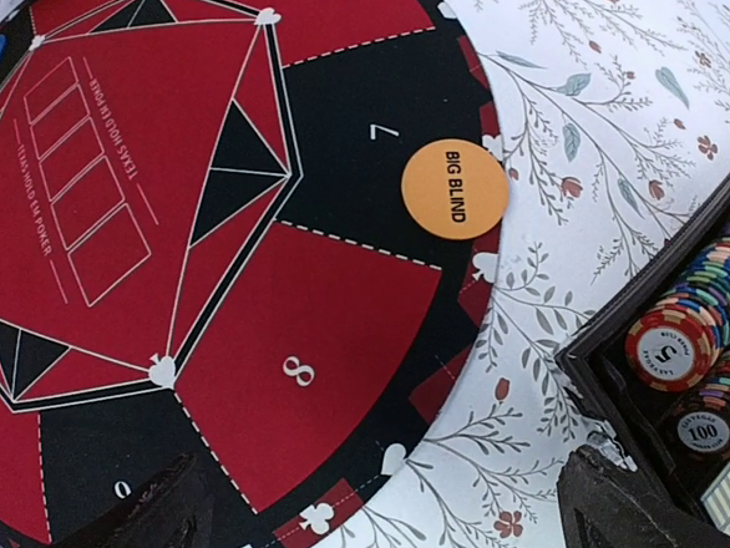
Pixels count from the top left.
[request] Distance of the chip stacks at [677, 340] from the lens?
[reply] Roughly 138 millimeters.
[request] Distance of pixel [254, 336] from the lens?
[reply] Roughly 177 millimeters.
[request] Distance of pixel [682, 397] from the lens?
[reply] Roughly 141 millimeters.
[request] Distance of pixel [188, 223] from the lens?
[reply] Roughly 190 millimeters.
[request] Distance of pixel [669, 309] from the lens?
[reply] Roughly 138 millimeters.
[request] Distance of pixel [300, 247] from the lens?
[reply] Roughly 184 millimeters.
